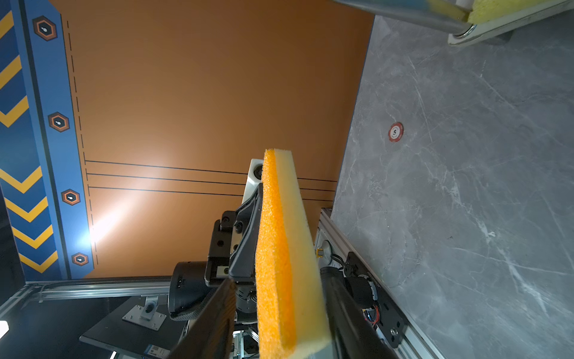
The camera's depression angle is 16°.
